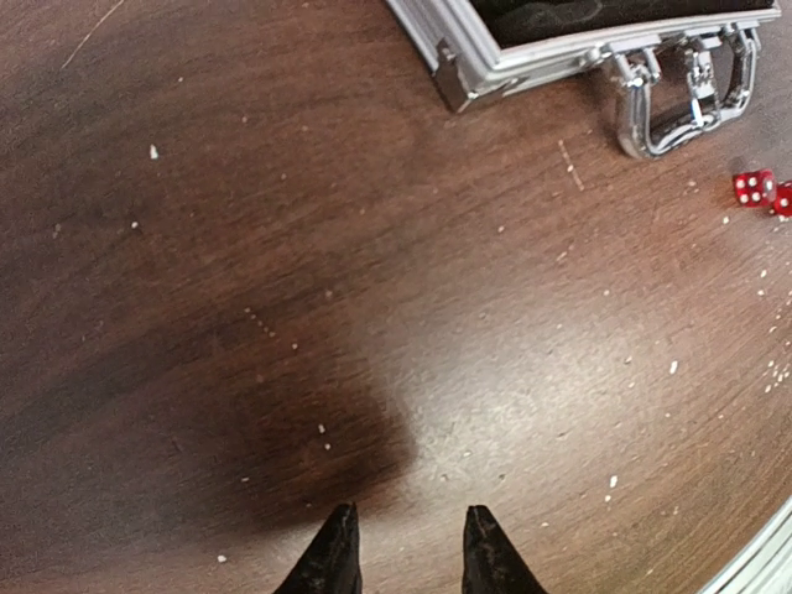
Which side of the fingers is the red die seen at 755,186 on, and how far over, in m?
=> 0.155 m right
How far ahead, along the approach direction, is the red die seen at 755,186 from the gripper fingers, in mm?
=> 85 mm
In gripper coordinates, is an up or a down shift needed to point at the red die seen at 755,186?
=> up
